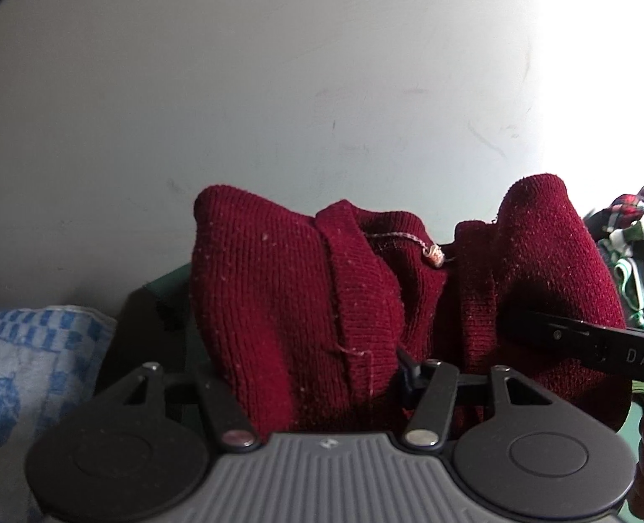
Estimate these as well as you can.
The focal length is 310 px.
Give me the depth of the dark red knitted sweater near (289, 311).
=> ~0.102 meters.
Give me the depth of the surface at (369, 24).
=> ~0.173 meters.
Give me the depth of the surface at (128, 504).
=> ~0.034 meters.
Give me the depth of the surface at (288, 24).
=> ~0.168 meters.
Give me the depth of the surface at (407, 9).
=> ~0.164 meters.
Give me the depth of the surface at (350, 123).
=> ~0.230 meters.
